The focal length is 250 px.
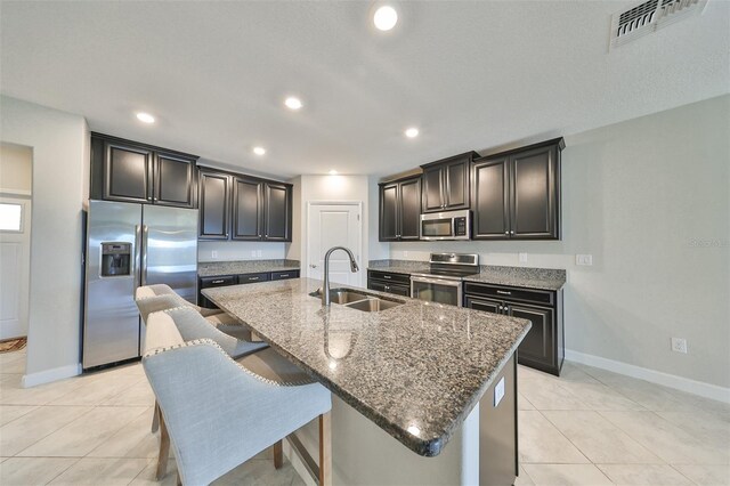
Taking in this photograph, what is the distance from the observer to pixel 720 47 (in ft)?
5.16

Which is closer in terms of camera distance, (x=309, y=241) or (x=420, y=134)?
(x=420, y=134)

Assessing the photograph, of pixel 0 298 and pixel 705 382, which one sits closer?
pixel 705 382

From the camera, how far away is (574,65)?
66.8 inches

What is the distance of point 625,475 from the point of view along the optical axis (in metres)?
1.40

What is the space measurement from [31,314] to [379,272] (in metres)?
3.74

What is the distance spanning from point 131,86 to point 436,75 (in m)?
2.32

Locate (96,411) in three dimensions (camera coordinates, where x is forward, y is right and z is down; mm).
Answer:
(1914, -2070, 1297)

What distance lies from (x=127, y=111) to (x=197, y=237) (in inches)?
59.7

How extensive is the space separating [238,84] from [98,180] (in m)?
2.16

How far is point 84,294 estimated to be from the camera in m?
2.45

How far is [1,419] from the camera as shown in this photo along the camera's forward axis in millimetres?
1825

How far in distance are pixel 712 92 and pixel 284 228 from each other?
4935mm

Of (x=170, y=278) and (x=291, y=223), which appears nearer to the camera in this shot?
(x=170, y=278)

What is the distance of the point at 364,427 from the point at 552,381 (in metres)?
2.28

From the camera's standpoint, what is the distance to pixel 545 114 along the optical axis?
2320 mm

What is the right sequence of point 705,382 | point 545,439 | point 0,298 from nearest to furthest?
point 545,439 → point 705,382 → point 0,298

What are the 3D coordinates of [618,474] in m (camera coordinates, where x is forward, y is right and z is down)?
(1.40, 1.43, 1.30)

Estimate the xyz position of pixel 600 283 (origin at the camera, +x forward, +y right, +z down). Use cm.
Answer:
(261, 247, 42)

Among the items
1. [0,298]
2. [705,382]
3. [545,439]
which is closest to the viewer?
[545,439]

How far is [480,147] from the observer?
3115 millimetres

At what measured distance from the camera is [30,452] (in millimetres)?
1549

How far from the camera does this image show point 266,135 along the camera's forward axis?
2746 millimetres
